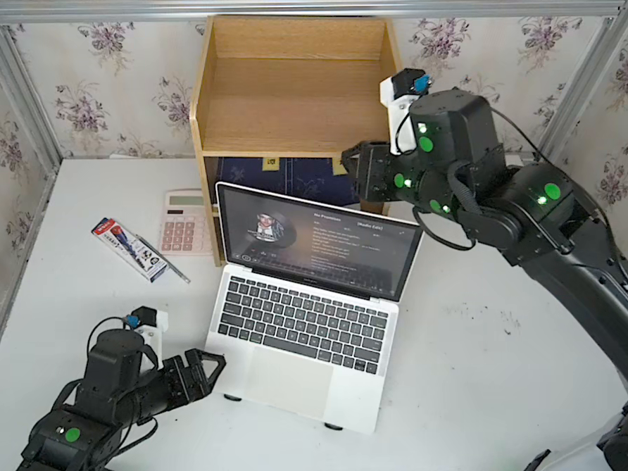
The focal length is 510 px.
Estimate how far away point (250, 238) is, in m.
0.820
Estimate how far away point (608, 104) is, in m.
1.058
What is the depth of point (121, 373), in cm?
61.0
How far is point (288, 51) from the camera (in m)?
0.933
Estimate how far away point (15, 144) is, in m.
1.108
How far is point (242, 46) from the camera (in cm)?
93.0
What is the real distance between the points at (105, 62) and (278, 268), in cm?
58.3
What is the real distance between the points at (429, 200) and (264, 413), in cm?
51.3
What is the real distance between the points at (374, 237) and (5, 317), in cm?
74.3
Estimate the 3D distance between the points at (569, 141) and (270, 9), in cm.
75.7
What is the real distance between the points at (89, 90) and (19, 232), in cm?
34.4
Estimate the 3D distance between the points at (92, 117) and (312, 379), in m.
0.772
